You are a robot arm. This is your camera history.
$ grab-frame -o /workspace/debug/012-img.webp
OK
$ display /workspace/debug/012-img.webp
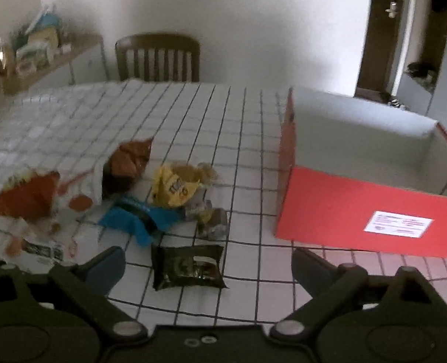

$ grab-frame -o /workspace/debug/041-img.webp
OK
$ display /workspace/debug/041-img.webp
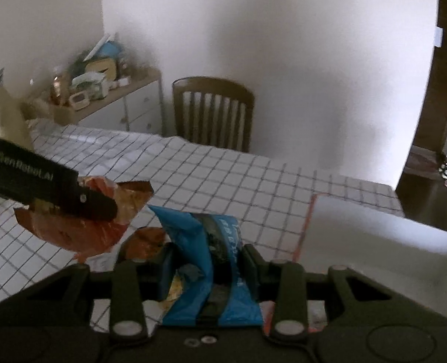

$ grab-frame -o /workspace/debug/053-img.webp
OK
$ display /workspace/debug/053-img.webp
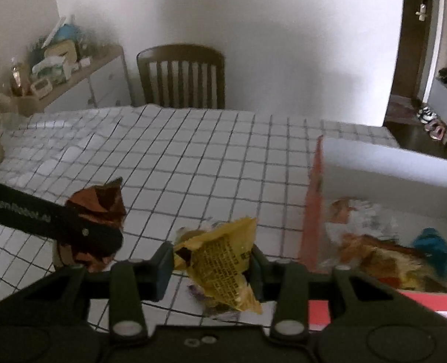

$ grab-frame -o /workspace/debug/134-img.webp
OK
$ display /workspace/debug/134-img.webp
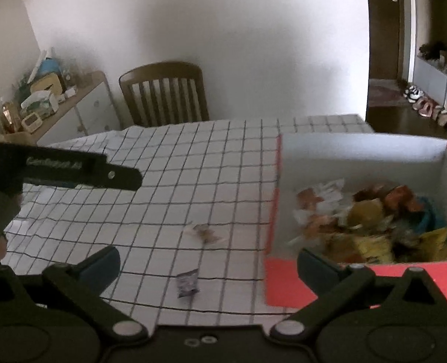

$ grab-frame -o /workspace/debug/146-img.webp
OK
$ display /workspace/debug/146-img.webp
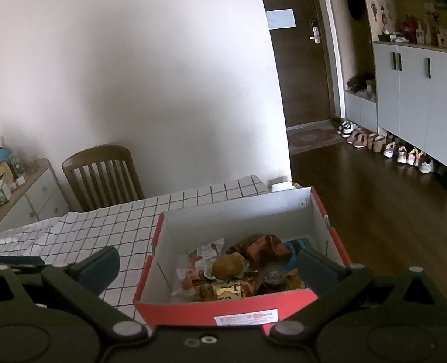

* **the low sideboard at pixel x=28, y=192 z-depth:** 42 inches.
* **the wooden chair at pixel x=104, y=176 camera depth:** 53 inches.
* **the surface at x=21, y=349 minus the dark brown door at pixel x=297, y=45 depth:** -103 inches.
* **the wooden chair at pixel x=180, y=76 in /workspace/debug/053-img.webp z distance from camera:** 47 inches.
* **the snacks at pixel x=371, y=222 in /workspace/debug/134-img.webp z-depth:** 11 inches.
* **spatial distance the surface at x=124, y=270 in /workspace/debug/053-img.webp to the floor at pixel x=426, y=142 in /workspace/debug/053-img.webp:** 102 inches.
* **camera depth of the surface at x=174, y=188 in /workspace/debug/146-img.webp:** 59 inches.
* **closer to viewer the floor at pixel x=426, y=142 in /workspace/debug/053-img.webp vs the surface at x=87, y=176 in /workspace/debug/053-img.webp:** The surface at x=87, y=176 in /workspace/debug/053-img.webp.
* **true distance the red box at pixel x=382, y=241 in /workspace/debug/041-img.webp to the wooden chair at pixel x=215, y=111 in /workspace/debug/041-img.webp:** 42 inches.
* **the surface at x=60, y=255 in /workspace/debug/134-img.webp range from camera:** 16 inches.
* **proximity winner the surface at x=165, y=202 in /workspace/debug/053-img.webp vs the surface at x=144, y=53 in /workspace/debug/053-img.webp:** The surface at x=165, y=202 in /workspace/debug/053-img.webp.
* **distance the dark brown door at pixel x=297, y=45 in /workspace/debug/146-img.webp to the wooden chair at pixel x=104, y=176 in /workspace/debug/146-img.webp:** 96 inches.
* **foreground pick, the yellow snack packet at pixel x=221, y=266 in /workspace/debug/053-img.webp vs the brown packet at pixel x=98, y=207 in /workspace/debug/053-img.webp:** The yellow snack packet.
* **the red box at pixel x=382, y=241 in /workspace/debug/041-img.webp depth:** 15 inches.
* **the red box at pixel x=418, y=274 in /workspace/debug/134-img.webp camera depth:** 3 inches.
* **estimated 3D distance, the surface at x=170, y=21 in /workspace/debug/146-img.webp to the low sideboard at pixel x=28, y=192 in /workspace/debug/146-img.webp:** 41 inches.
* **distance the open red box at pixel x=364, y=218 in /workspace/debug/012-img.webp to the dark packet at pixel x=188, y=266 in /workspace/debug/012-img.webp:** 7 inches.
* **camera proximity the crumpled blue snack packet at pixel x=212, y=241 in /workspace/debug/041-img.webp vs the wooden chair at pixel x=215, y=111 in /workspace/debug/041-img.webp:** The crumpled blue snack packet.
